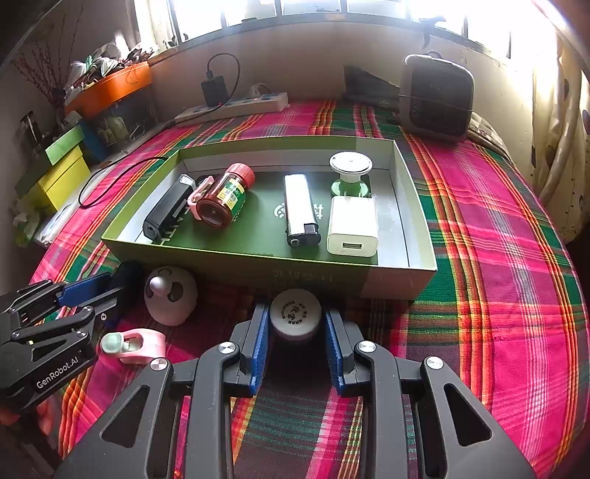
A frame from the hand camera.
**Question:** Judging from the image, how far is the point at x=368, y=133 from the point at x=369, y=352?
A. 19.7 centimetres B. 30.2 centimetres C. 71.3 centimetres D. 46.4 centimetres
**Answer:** B. 30.2 centimetres

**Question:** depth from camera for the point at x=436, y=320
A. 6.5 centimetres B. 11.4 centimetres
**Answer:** B. 11.4 centimetres

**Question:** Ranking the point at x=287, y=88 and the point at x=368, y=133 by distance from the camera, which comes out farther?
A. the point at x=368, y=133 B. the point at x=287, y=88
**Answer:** B. the point at x=287, y=88

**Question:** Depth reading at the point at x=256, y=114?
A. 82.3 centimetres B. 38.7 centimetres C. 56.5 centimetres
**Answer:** B. 38.7 centimetres

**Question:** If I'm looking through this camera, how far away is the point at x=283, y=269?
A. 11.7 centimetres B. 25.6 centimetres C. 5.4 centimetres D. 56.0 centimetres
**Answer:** A. 11.7 centimetres

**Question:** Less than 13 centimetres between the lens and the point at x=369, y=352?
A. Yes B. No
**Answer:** A. Yes

